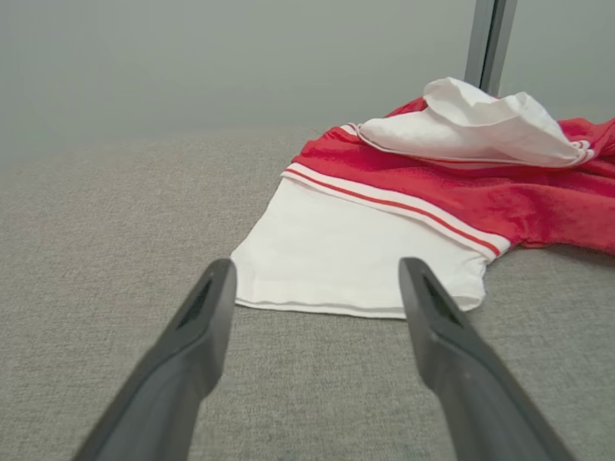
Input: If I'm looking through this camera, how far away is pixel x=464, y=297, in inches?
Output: Roughly 7.7 inches.
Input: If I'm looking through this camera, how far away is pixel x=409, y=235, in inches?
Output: Roughly 9.3 inches.
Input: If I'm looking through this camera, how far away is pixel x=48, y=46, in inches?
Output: Roughly 24.2 inches.
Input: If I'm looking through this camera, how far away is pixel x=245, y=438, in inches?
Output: Roughly 6.4 inches.
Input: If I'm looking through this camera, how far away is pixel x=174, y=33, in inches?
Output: Roughly 24.1 inches.
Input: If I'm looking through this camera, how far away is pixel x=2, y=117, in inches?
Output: Roughly 26.9 inches.
